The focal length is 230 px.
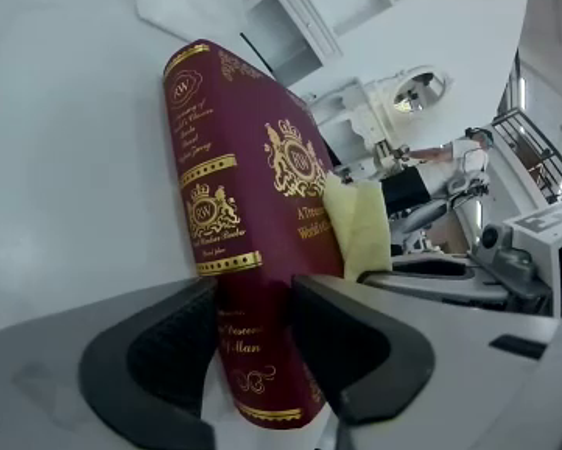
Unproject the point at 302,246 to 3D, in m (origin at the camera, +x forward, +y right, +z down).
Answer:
(0.145, 0.013, 0.013)

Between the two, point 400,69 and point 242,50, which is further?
point 400,69

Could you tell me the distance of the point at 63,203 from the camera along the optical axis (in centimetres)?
7.6

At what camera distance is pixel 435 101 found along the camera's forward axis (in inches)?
82.46

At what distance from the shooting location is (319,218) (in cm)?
16.8

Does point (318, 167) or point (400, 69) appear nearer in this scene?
point (318, 167)

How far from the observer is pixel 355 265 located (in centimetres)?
18.1

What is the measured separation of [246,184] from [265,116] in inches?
2.45

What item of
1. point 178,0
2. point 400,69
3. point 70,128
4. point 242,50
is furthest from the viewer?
point 400,69

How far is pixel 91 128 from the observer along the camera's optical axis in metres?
0.09

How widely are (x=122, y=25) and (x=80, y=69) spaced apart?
6.0 cm

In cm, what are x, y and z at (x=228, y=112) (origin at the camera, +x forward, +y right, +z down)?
(11.1, -2.7, -5.8)

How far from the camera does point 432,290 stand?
149 mm

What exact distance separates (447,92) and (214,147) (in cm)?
286.5

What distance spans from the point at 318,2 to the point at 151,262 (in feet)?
6.90

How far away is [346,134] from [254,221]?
247.2 centimetres

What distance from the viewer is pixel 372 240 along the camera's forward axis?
172mm

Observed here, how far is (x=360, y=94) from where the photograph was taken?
1.81 meters

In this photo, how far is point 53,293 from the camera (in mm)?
70

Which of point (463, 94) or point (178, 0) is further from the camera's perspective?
point (463, 94)

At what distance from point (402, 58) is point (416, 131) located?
3.235ft

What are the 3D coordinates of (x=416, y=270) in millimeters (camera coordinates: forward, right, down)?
(205, 120, 44)

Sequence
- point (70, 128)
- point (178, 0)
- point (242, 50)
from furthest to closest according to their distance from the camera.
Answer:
point (242, 50) → point (178, 0) → point (70, 128)
